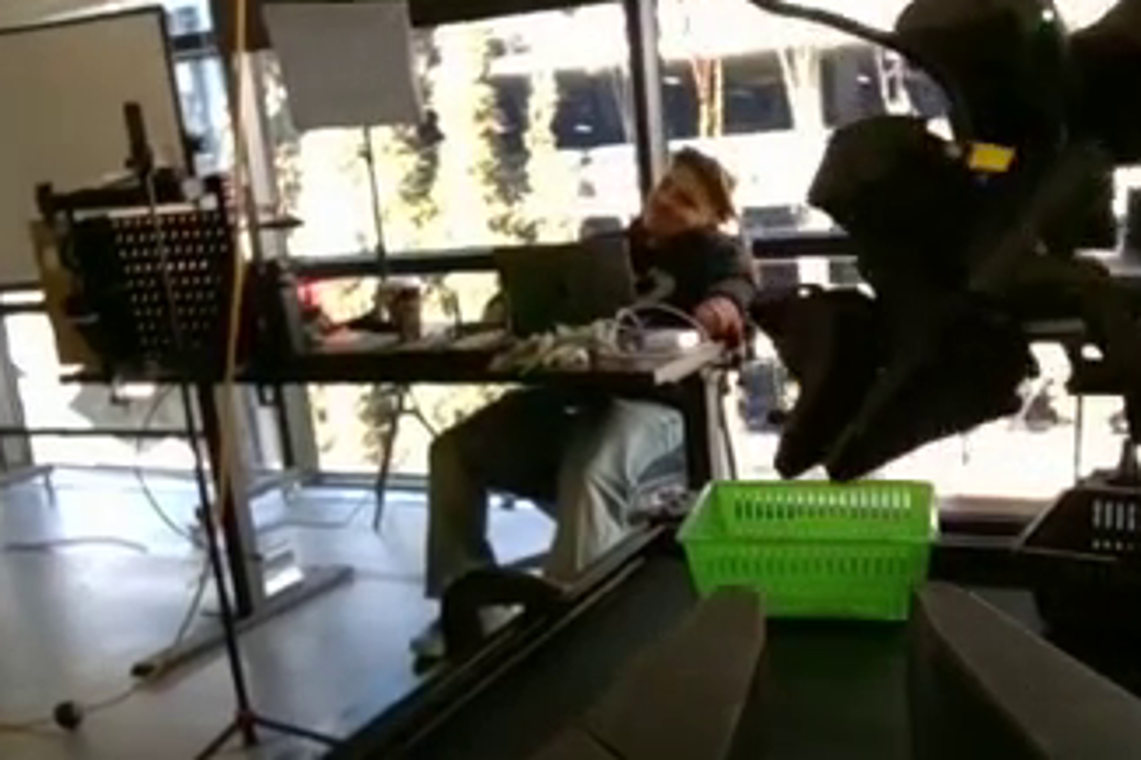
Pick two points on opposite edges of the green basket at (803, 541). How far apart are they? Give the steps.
Real size ≈ 14.1 cm
Edge pixels: (687, 551), (929, 551)
Size in the image = 929 - 687 = 242 px
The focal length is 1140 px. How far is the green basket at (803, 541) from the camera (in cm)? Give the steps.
Depth = focal length × real size / size in the image = 1140 × 14.1 / 242 = 66.4 cm
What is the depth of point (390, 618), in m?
2.965
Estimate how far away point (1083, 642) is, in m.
0.617
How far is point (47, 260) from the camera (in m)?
2.402
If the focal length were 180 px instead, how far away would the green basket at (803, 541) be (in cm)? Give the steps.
Depth = focal length × real size / size in the image = 180 × 14.1 / 242 = 10.5 cm
